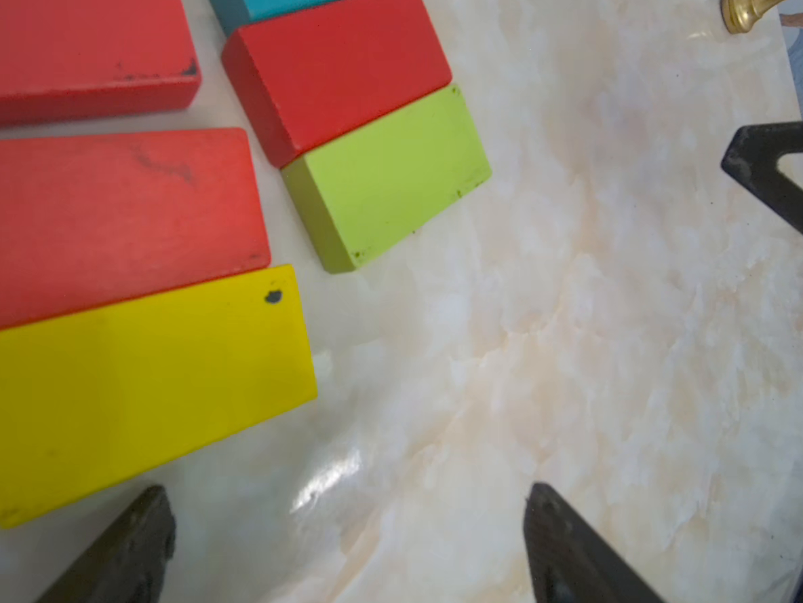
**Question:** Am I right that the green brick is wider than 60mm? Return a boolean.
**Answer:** False

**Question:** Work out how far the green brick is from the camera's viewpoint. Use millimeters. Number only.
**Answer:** 116

